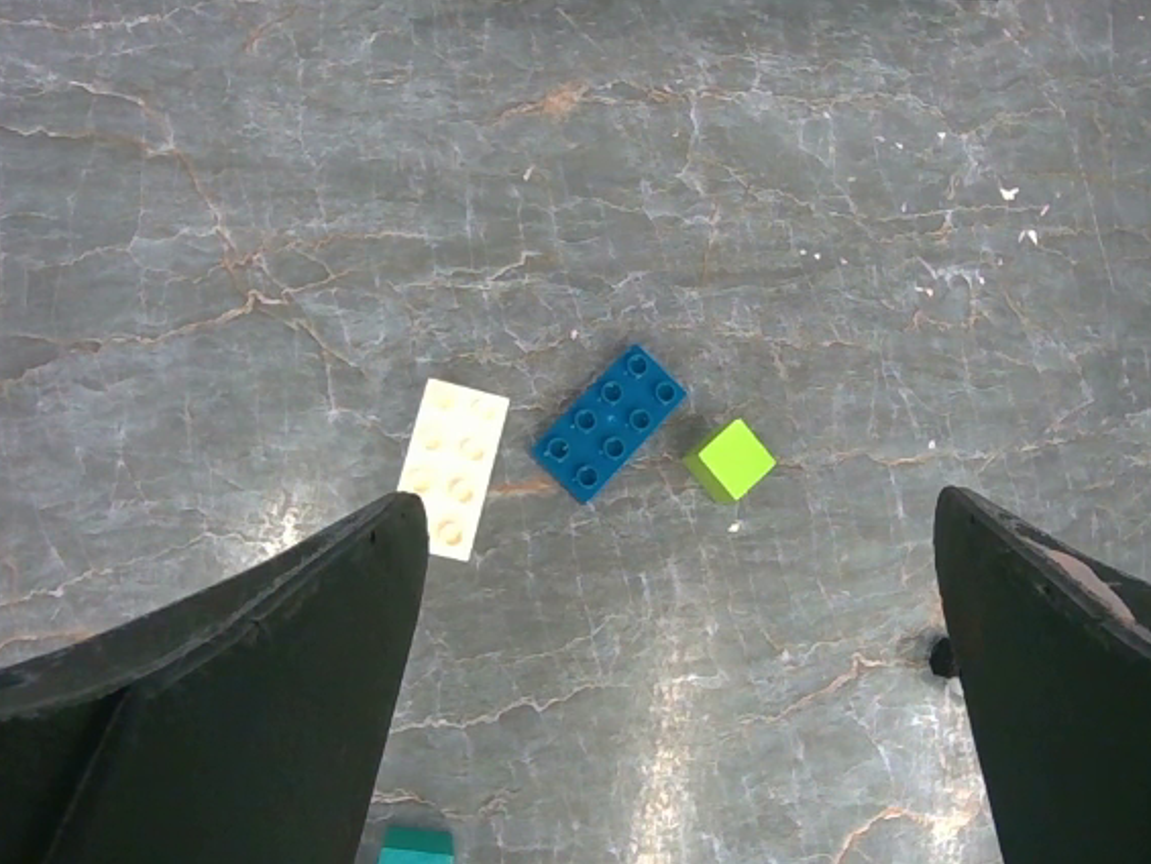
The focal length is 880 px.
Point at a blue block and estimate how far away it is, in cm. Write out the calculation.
Location: (634, 394)
Opposite edges: (557, 478), (661, 366)
Apparent size = sqrt((661 - 557)**2 + (478 - 366)**2) = 153 px
Physical size ~ 6.3 cm
Depth = focal length * physical size / apparent size = 880 * 6.3 / 153 = 36.2 cm
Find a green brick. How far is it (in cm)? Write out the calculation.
Location: (730, 461)
Opposite edges: (704, 484), (758, 441)
Apparent size = sqrt((758 - 704)**2 + (484 - 441)**2) = 69 px
Physical size ~ 2.8 cm
Depth = focal length * physical size / apparent size = 880 * 2.8 / 69 = 35.7 cm
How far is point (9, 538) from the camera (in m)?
0.299
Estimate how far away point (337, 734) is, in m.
0.109
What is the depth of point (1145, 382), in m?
0.458
